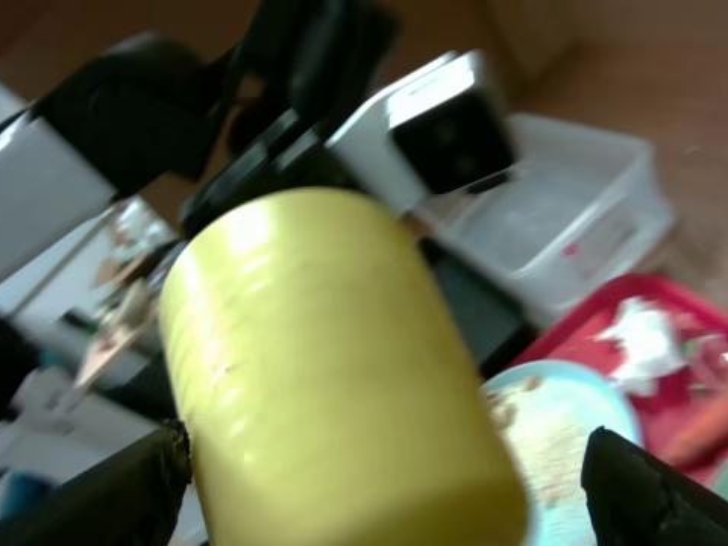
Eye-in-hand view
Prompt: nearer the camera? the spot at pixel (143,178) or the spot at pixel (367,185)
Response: The spot at pixel (367,185).

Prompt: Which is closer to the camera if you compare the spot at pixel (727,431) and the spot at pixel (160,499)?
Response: The spot at pixel (160,499).

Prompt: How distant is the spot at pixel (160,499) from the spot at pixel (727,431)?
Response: Roughly 39.7 centimeters.

